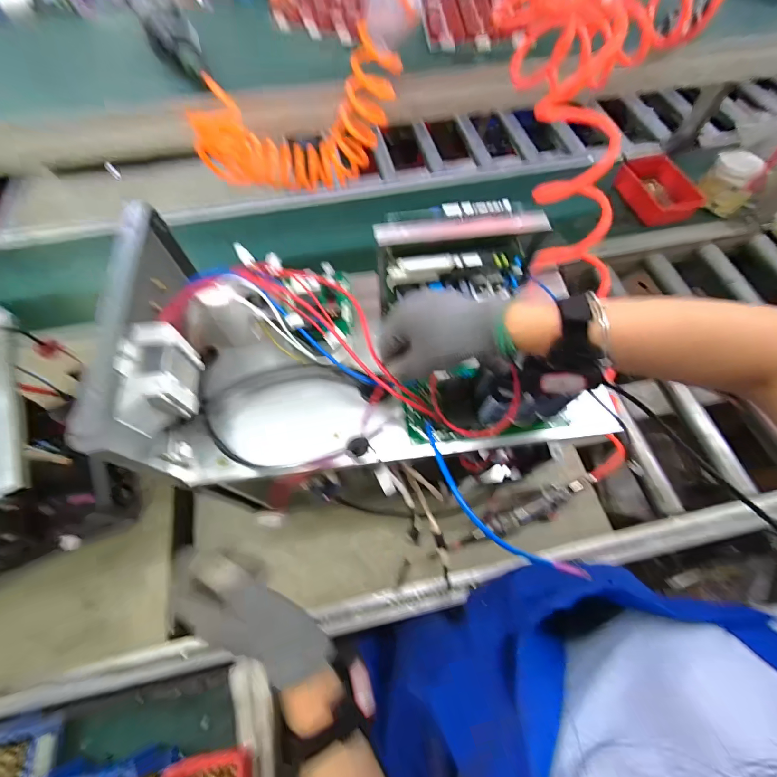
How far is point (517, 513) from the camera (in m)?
0.606
